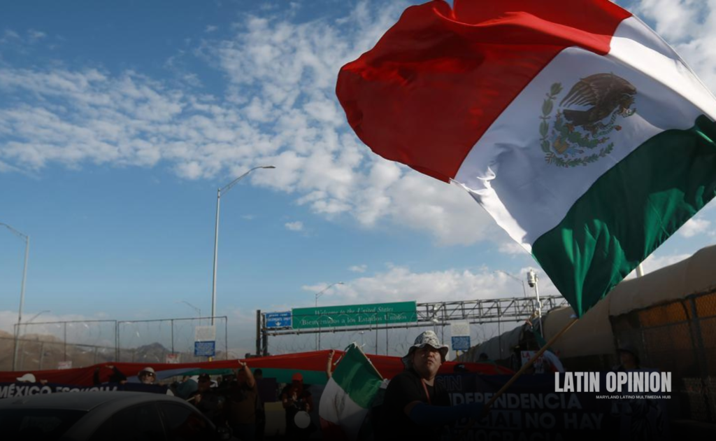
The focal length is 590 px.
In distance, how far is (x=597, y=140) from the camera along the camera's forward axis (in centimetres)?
518

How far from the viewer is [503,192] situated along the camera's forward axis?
5430mm

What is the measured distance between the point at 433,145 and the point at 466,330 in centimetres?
2509

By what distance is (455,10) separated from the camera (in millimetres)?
5547

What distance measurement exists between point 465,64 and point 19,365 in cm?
3950

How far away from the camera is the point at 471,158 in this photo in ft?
18.7

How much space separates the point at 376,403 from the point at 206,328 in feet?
63.1

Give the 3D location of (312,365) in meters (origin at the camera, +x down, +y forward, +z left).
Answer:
(3.27, 13.24, 1.02)

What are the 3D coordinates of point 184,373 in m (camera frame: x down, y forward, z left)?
(3.62, 13.88, 4.12)

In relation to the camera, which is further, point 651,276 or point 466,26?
point 651,276

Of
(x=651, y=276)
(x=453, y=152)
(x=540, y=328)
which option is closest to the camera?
(x=453, y=152)

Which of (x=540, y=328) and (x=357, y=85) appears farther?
(x=540, y=328)

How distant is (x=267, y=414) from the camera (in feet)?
42.2

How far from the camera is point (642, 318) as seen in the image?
12.2 meters

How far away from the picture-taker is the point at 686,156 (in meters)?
4.88

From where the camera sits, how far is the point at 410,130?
19.6 ft

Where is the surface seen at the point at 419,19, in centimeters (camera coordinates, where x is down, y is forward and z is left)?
(-190, 553, -58)

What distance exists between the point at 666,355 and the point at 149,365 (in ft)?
35.7

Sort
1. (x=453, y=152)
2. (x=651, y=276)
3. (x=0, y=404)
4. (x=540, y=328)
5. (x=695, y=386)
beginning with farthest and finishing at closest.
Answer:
(x=540, y=328), (x=651, y=276), (x=695, y=386), (x=453, y=152), (x=0, y=404)

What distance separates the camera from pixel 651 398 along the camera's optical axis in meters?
6.96

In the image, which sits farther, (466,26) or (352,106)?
(352,106)

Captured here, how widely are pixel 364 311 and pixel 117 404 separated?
3244 cm

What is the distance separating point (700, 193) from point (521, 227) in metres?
1.44
